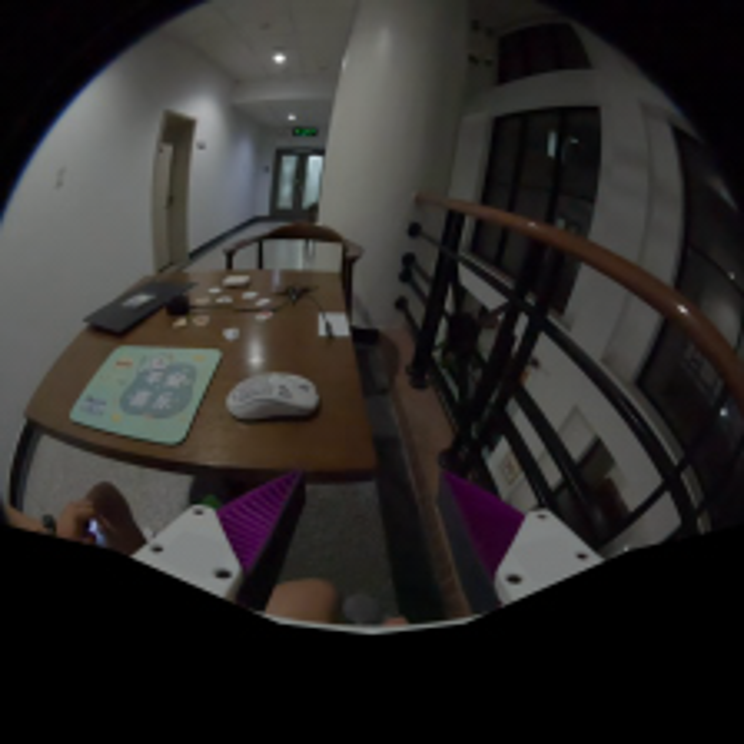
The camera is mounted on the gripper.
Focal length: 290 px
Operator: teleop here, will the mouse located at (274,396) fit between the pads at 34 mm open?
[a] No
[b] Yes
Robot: a
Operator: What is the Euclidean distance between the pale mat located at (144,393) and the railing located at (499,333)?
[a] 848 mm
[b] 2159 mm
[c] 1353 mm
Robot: a
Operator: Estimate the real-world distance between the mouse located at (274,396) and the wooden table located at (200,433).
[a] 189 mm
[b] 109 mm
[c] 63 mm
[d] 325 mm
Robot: b
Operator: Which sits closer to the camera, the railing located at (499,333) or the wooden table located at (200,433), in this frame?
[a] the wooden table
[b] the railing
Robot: a
